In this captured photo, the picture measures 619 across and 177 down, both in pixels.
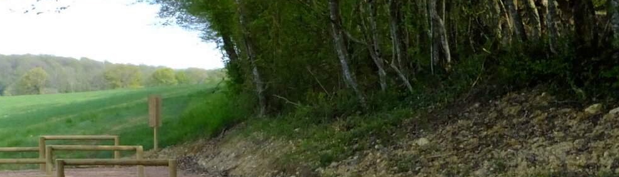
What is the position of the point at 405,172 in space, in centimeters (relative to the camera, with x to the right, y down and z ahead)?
(104, 93, 902)

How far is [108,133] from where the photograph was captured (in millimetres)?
22727

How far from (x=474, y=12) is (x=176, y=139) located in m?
9.51

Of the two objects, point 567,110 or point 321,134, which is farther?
point 321,134

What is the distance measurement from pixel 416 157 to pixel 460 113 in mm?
1363

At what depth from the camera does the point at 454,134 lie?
9727 mm

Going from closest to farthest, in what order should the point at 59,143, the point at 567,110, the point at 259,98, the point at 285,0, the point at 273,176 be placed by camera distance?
the point at 567,110 → the point at 273,176 → the point at 285,0 → the point at 259,98 → the point at 59,143

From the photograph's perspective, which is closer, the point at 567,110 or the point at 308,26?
the point at 567,110

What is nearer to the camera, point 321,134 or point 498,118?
point 498,118

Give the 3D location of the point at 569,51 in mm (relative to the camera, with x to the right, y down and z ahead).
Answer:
(2862, -401, 9408)

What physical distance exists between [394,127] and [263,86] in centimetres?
644

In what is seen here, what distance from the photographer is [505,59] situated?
1037cm

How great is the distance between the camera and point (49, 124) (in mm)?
27101

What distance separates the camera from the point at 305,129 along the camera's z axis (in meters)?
13.7

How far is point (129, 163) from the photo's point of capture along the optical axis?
32.3ft

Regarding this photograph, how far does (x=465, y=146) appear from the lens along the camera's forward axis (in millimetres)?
9064

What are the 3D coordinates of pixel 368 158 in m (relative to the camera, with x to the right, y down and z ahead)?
(0.72, 0.87, 10.21)

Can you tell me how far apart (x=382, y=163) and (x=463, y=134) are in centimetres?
98

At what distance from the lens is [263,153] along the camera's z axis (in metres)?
13.6

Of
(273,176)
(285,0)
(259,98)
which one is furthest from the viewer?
(259,98)

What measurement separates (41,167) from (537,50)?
31.7 feet

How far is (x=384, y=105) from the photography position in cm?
1255

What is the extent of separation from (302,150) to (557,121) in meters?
4.38
